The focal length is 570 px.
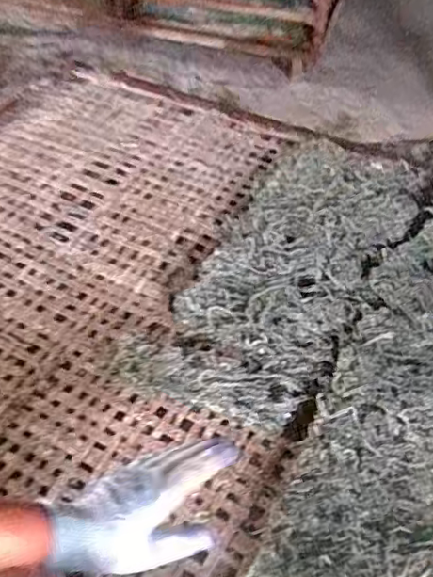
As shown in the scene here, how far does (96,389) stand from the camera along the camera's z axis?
0.660m

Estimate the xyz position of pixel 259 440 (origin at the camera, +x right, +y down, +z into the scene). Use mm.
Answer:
(46, 163, 606)

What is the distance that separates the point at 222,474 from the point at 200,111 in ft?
2.216

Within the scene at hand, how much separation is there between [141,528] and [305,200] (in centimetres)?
54.7

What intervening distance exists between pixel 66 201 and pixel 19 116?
0.277 m

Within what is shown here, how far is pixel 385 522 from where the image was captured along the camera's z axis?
0.542 metres

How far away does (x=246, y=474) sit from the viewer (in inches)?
23.08

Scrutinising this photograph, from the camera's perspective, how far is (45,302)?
2.437 ft

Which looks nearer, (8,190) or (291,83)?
(8,190)

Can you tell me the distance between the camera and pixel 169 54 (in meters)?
2.750

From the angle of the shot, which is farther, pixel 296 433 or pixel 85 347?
pixel 85 347

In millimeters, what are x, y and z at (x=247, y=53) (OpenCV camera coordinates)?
(137, -1054, 2625)

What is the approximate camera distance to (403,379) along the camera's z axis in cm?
63.6

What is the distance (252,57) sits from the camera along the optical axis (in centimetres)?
263.0

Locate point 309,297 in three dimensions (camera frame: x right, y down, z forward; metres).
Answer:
(0.116, 0.012, 0.718)

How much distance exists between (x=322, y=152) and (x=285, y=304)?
13.15 inches

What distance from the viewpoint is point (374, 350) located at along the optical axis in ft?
2.152

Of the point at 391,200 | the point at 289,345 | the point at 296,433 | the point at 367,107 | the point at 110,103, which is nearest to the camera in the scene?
the point at 296,433

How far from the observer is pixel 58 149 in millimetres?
939

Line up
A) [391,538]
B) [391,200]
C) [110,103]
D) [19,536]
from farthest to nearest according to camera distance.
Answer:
1. [110,103]
2. [391,200]
3. [391,538]
4. [19,536]

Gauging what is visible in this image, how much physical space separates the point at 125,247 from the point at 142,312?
12.4cm

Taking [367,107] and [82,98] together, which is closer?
[82,98]

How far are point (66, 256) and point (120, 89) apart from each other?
0.425 m
